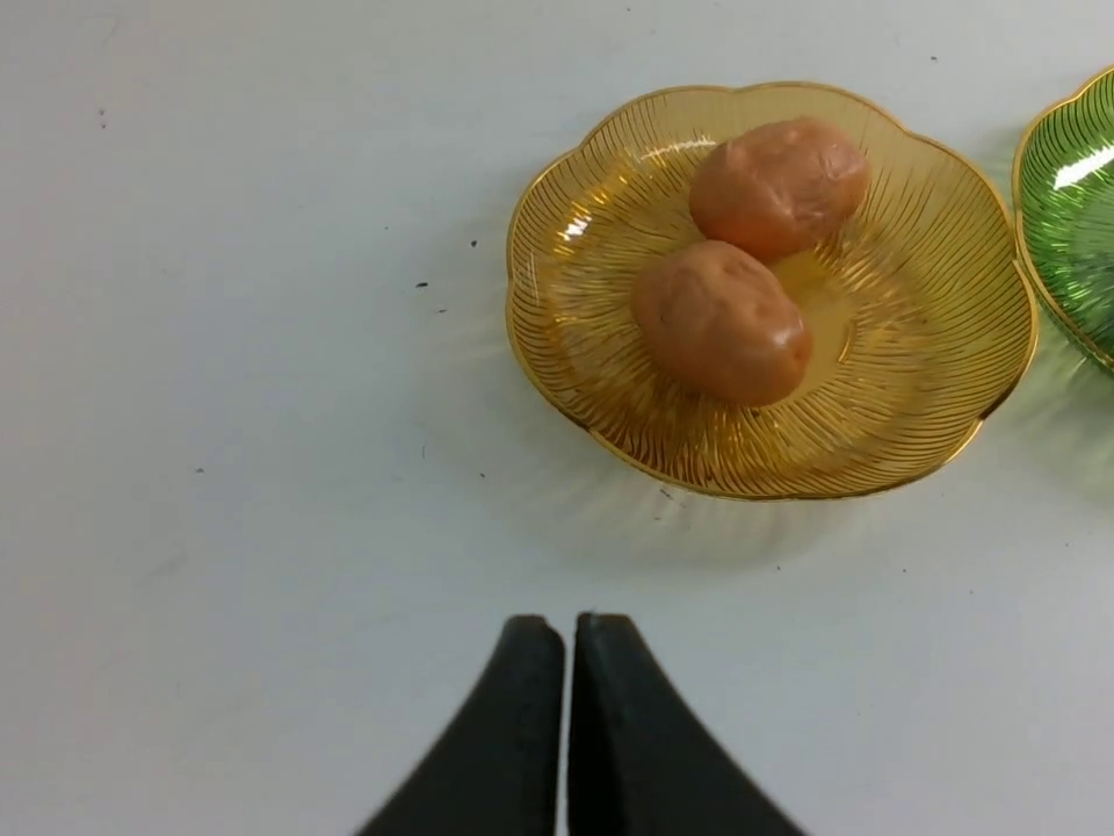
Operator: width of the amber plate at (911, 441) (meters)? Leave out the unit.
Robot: 0.240
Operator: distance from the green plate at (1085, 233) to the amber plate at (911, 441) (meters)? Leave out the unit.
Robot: 0.174
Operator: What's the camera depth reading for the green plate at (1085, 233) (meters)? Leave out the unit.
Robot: 0.547
